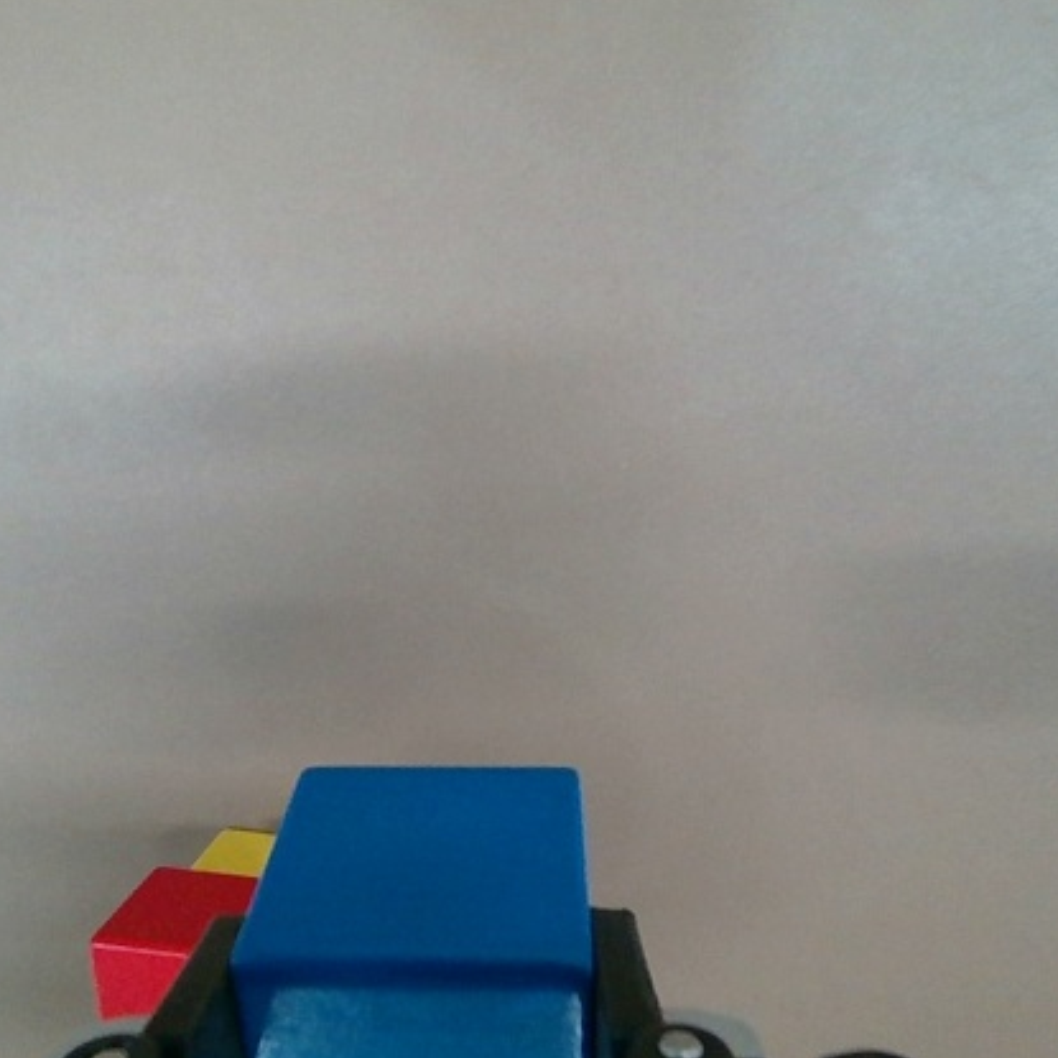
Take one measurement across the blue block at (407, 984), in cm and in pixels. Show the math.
Physical size ≈ 4.8 cm
Edges: (235, 984), (590, 984)
Apparent size = 590 - 235 = 355 px
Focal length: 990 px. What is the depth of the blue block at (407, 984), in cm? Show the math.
Distance from the camera = focal length * physical size / apparent size = 990 * 4.8 / 355 = 13.4 cm
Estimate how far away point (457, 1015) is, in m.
0.13
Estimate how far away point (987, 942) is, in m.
0.38
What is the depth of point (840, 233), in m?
0.33
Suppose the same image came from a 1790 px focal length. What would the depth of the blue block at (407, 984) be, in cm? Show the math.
Distance from the camera = focal length * physical size / apparent size = 1790 * 4.8 / 355 = 24.2 cm
